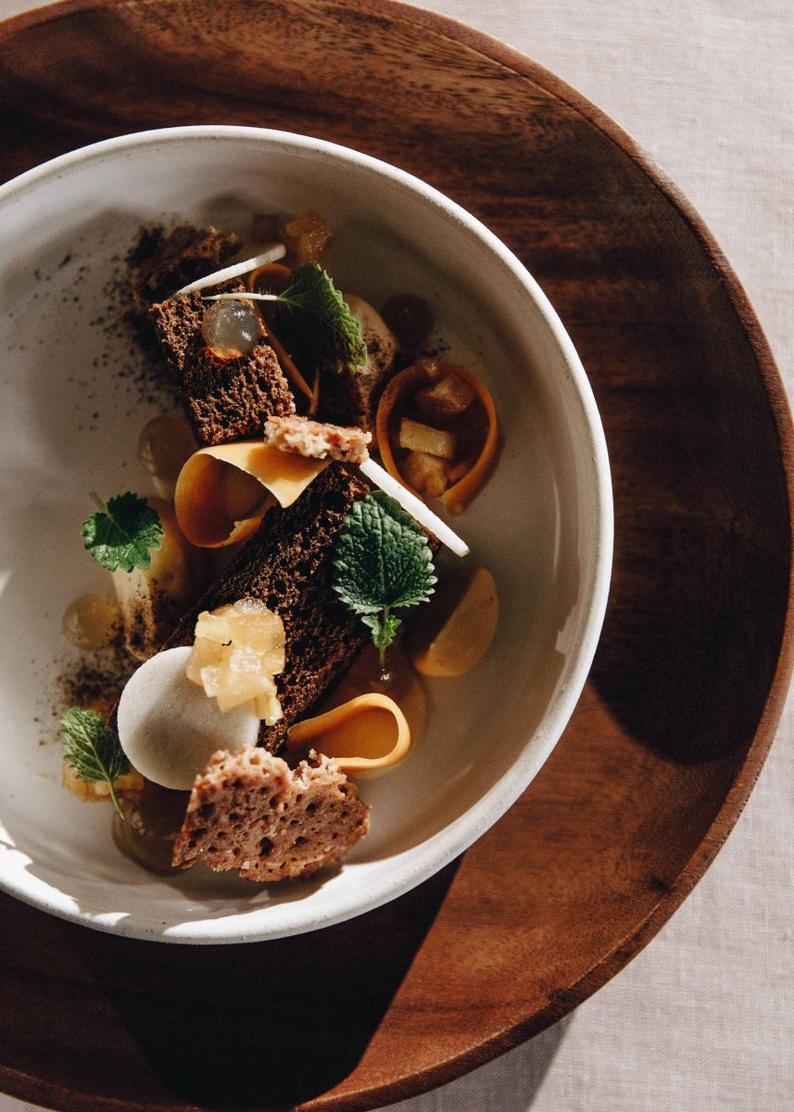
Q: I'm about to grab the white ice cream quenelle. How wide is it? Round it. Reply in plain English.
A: 0.03 metres wide.
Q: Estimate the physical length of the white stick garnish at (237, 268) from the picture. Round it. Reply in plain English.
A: 0.03 metres.
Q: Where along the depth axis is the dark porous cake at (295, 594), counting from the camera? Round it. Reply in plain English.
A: Depth: 0.28 metres.
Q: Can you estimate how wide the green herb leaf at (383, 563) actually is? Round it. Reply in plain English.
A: Roughly 0.02 metres.
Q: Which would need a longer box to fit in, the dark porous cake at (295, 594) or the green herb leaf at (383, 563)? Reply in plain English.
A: Looks like the dark porous cake.
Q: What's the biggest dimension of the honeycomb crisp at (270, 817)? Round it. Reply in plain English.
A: I make the honeycomb crisp at (270, 817) about 0.04 metres.
